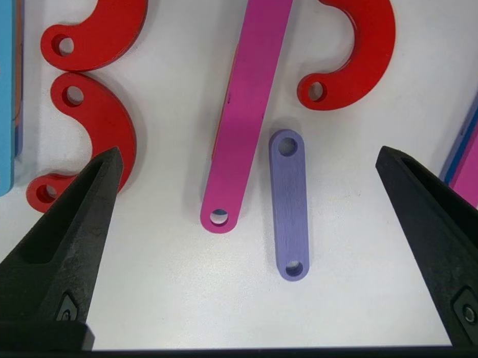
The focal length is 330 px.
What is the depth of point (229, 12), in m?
0.158
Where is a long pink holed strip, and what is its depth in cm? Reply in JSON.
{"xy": [267, 8], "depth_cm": 14.9}
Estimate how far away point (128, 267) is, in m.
0.185
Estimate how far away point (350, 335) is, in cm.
21.3
